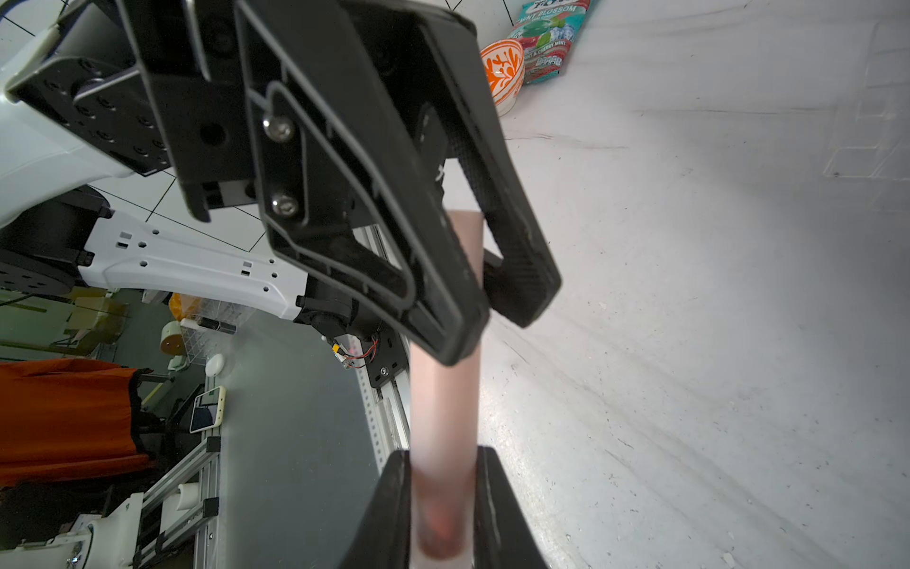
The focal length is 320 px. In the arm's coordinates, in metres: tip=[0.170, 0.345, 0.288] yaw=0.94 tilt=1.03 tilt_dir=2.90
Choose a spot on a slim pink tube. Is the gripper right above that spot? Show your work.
Slim pink tube: at (447, 441)
Going straight down, the gripper lands at: (443, 466)
Offset right in the picture ≈ 0.009 m
Offset up in the picture ≈ 0.006 m
Picture right, in the arm's axes = (cos(yaw), sin(yaw)) = (cos(0.94), sin(0.94)) = (0.590, 0.808)
Picture up, in the arm's axes = (-sin(yaw), cos(yaw)) = (-0.808, 0.590)
Move = offset right * picture right + offset up * picture up = 0.009 * (0.590, 0.808) + 0.006 * (-0.808, 0.590) = (0.000, 0.011) m
Goal = tip + move = (0.170, 0.345) + (0.000, 0.011) = (0.170, 0.356) m
Distance to move = sqrt(0.000^2 + 0.011^2) = 0.011 m
Lined up (within 0.02 m)? 0.011 < 0.02, so yes
